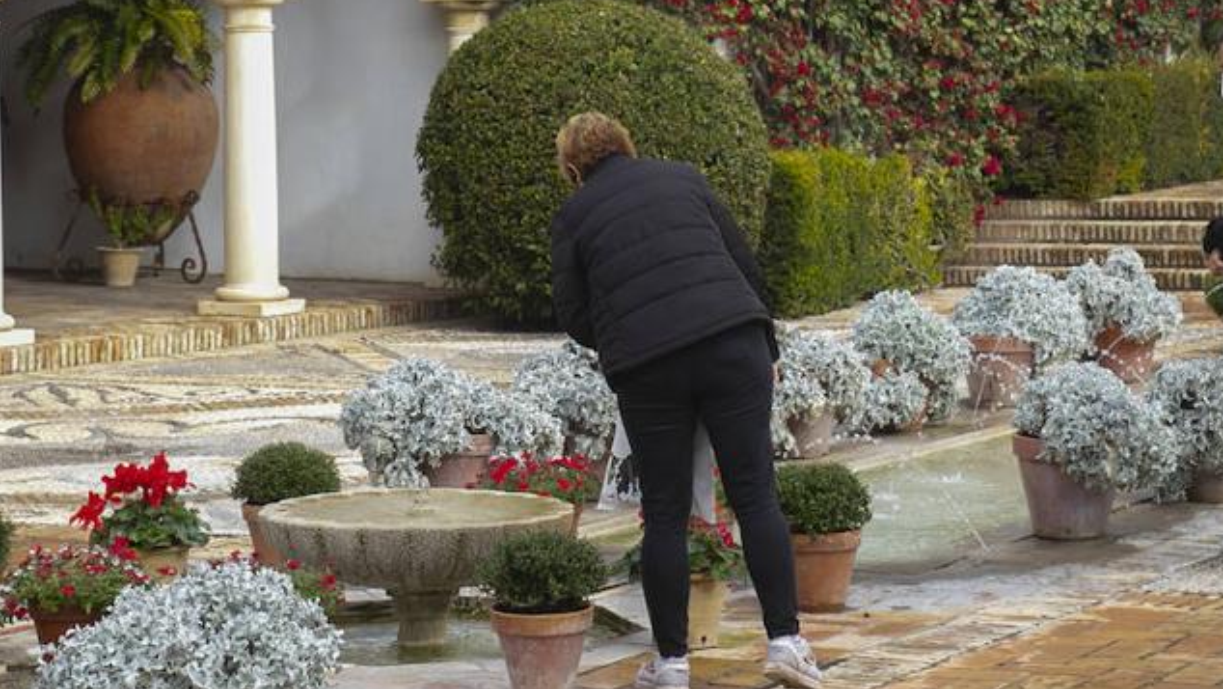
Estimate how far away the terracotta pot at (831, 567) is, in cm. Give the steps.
Edges: (826, 534), (826, 613)
Real size ≈ 20.6 cm
Apparent size = 613 − 534 = 79 px
Focal length ≈ 2840 px
Distance from the camera = focal length × real size ÷ apparent size = 2840 × 20.6 ÷ 79 = 740.6 cm
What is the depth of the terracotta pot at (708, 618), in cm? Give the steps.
Edges: (706, 576), (699, 651)
Real size ≈ 18.2 cm
Apparent size = √((706 − 699)² + (651 − 576)²) = 75 px
Distance from the camera = focal length × real size ÷ apparent size = 2840 × 18.2 ÷ 75 = 689.2 cm
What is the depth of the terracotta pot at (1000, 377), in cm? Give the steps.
Edges: (994, 335), (994, 410)
Real size ≈ 30.8 cm
Apparent size = 410 − 335 = 75 px
Distance from the camera = focal length × real size ÷ apparent size = 2840 × 30.8 ÷ 75 = 1166.3 cm
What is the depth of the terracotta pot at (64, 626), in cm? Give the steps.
Edges: (28, 618), (103, 614)
Real size ≈ 16.9 cm
Apparent size = √((103 − 28)² + (618 − 614)²) = 75 px
Distance from the camera = focal length × real size ÷ apparent size = 2840 × 16.9 ÷ 75 = 639.9 cm
